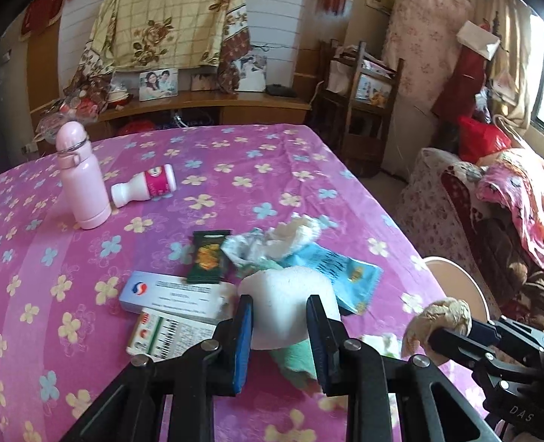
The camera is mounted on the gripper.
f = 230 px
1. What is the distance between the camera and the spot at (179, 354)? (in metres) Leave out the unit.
0.161
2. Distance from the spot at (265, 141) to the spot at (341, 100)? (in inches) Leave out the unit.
38.2
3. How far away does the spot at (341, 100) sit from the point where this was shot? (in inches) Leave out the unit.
49.7
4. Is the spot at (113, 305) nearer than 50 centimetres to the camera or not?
Yep
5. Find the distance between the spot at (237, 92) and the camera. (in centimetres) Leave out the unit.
137.4
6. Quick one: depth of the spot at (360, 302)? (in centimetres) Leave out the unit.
23.3
